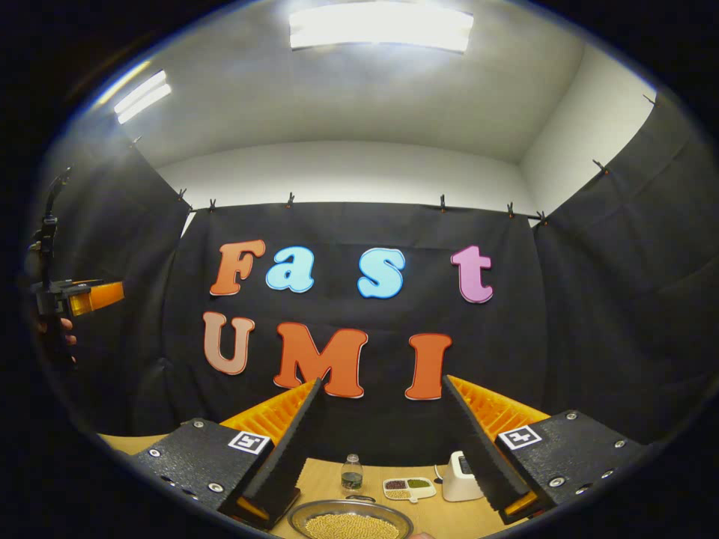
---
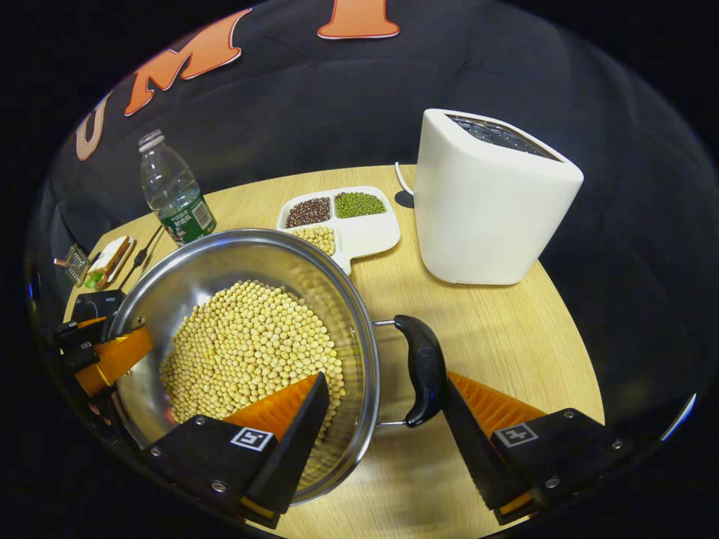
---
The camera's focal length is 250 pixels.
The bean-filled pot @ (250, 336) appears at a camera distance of 19 cm.
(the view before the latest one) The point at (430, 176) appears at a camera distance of 145 cm.
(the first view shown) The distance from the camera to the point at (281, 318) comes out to 68 cm.
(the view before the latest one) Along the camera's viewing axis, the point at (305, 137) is 165 cm out.
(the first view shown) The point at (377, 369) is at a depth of 59 cm.
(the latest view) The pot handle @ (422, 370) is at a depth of 11 cm.
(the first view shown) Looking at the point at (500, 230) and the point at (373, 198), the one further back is the point at (373, 198).
